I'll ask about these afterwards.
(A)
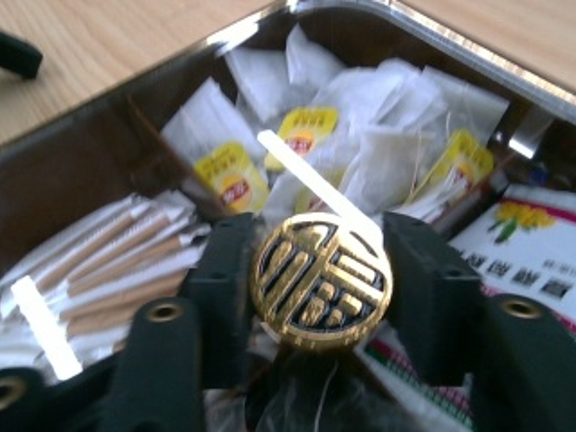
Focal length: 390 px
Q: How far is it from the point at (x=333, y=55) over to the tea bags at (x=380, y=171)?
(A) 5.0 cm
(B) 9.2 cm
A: B
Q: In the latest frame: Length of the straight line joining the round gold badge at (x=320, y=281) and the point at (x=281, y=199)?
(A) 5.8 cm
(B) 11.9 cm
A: A
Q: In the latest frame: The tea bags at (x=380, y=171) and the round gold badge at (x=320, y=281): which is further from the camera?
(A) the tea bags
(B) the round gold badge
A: A
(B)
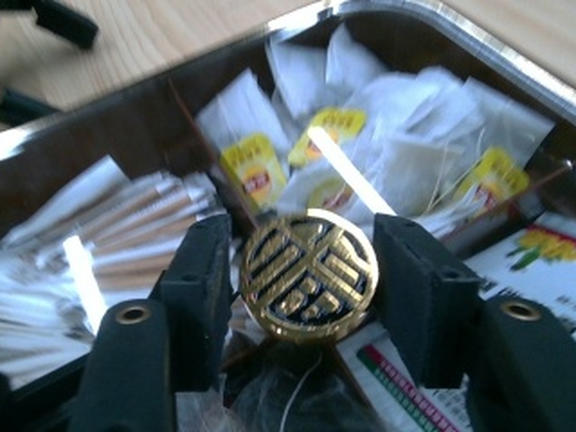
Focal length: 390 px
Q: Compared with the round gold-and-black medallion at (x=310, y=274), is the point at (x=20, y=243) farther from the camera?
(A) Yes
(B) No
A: A
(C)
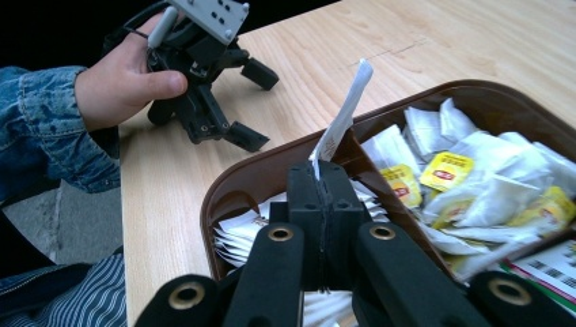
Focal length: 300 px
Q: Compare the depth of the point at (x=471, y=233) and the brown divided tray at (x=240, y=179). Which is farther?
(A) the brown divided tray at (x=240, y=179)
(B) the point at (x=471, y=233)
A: A
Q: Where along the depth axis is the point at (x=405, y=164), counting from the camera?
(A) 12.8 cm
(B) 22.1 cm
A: B
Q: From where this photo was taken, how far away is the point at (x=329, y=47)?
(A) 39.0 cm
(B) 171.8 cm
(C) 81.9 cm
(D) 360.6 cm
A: A
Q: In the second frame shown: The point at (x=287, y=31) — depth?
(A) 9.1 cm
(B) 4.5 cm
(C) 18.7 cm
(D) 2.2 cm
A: C
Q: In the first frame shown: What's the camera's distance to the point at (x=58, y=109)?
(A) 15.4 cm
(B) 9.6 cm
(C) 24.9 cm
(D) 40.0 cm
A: C
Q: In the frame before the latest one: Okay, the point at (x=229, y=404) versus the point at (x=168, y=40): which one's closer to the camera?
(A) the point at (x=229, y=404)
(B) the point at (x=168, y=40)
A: A
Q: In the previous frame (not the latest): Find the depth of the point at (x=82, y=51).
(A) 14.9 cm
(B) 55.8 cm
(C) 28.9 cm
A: C
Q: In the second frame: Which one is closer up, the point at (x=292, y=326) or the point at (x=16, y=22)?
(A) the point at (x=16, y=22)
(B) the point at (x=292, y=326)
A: B
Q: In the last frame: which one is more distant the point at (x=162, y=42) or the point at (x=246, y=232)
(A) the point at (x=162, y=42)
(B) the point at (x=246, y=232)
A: A
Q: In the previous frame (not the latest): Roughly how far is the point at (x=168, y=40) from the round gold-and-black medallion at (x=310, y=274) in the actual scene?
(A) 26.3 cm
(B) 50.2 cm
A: A
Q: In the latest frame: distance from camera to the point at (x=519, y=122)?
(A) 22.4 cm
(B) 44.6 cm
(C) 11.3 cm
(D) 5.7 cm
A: A
